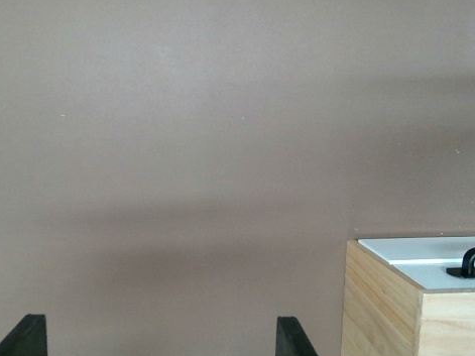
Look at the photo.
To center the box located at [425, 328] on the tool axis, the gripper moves 28cm to the right and 13cm down.
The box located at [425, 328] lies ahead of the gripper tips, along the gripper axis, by 27cm.
